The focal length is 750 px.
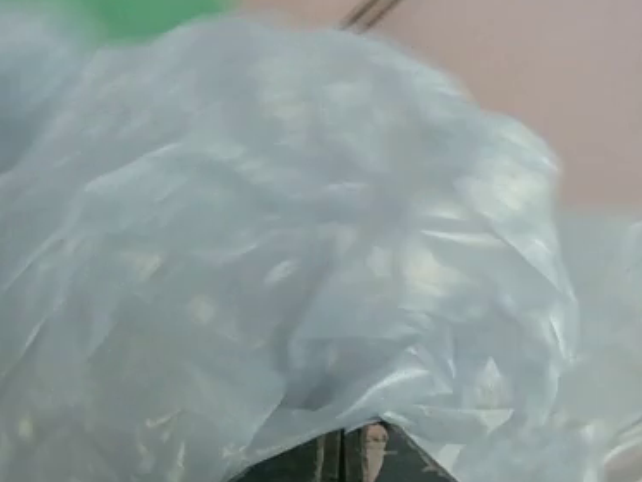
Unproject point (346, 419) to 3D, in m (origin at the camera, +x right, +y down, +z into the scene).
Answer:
(0.004, 0.028, 0.114)

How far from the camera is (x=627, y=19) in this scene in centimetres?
86.5

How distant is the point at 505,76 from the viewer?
3.183 feet

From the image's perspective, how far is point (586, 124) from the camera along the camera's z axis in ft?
2.931

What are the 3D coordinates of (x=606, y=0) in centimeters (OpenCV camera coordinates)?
(33.7, -28.2, 88.0)

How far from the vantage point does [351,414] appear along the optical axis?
0.381 ft

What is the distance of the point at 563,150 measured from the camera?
91.3 cm

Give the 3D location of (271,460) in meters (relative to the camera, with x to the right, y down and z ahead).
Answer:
(-0.007, 0.029, 0.097)

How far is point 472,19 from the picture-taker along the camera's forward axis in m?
1.004

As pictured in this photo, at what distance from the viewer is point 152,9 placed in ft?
1.966

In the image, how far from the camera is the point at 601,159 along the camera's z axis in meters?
0.881

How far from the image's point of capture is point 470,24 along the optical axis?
3.302 ft
